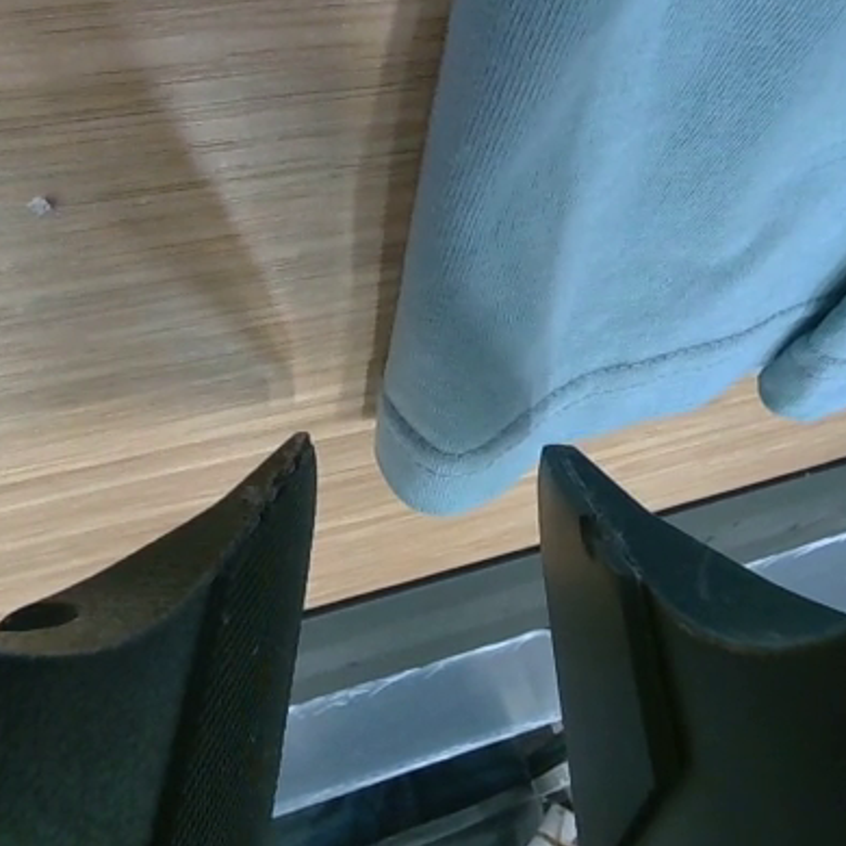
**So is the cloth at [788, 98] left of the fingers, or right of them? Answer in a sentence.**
To reach the cloth at [788, 98], the hand has to go right.

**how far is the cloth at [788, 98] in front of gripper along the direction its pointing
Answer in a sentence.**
In the gripper's forward direction, the gap from the tips to the cloth at [788, 98] measures 0.019 m.

